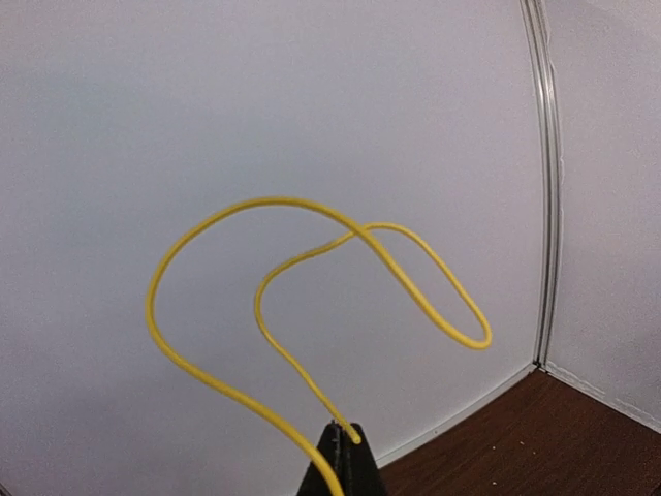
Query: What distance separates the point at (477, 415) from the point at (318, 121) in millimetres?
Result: ~651 mm.
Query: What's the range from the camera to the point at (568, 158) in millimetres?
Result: ~605 mm.
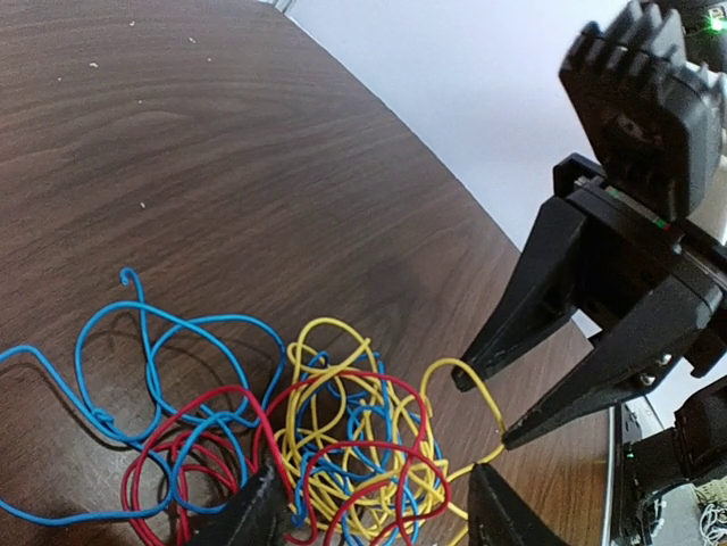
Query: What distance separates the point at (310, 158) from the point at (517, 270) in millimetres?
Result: ~193 mm.
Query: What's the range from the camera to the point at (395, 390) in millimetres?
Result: ~203 mm.
